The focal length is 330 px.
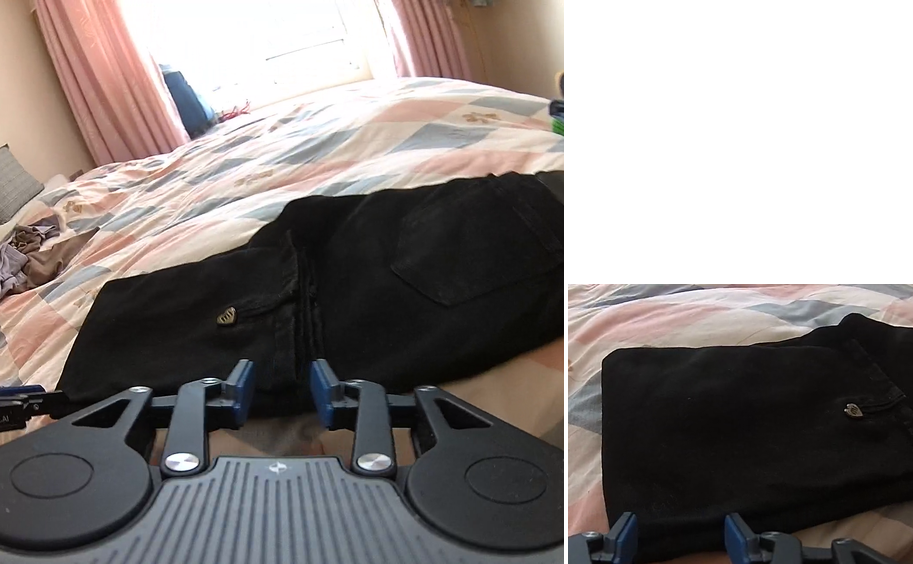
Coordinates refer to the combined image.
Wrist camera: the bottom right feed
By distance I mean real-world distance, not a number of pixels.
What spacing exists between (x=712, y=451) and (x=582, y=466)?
10.0 centimetres

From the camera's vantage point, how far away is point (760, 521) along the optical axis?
202mm

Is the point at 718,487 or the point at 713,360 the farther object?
the point at 713,360

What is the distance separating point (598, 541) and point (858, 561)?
7.8 cm

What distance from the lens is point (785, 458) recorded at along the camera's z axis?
23.6 centimetres

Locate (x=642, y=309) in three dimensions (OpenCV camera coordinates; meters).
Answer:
(-0.125, -0.153, 0.409)

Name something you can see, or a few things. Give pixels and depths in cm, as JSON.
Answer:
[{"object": "folded black trousers", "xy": [768, 432], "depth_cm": 25.2}, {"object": "bed", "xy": [643, 287], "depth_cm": 51.0}]

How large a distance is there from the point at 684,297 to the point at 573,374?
218 millimetres

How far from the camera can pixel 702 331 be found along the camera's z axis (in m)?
0.36

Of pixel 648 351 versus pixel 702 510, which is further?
pixel 648 351

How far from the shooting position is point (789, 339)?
1.209ft

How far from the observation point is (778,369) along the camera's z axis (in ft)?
0.97

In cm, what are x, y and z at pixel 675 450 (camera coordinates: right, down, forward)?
(-4.5, 1.8, 22.6)

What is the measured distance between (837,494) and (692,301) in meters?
0.34

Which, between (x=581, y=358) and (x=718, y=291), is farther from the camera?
(x=718, y=291)

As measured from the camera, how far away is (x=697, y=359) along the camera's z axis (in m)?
0.29

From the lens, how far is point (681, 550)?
0.19 meters

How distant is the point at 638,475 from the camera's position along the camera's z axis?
0.21m
